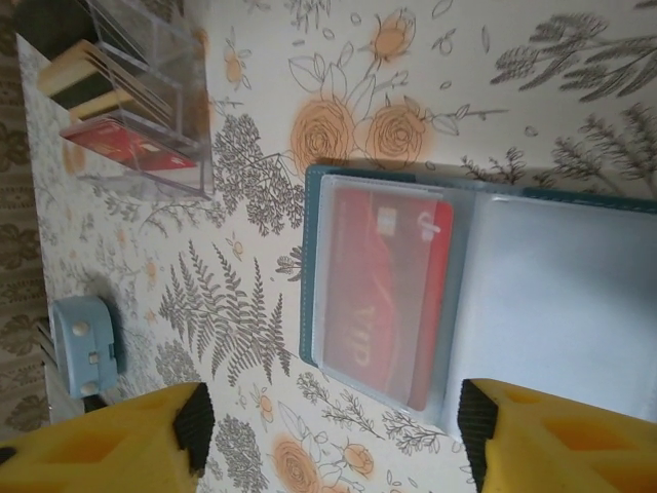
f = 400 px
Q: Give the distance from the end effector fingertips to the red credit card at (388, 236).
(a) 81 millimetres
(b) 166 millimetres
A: a
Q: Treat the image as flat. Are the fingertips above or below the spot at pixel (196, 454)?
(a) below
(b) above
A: b
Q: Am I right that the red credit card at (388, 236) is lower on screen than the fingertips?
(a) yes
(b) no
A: b
